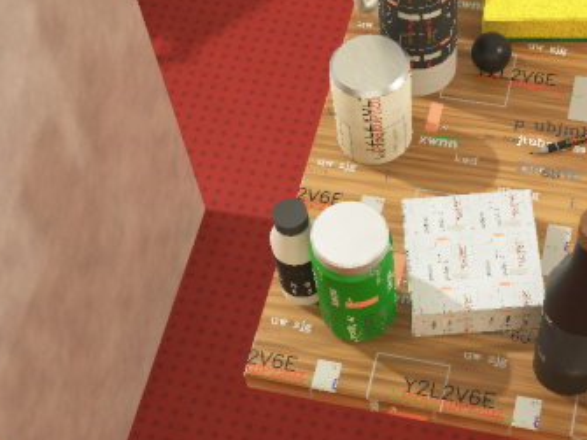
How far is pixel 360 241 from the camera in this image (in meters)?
0.917

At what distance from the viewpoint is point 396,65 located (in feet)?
3.411

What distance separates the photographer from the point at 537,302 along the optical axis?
969 mm

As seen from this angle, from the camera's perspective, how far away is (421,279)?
99.3cm

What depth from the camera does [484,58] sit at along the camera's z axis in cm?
113.6

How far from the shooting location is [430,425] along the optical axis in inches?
68.87

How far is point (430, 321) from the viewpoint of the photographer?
988 millimetres
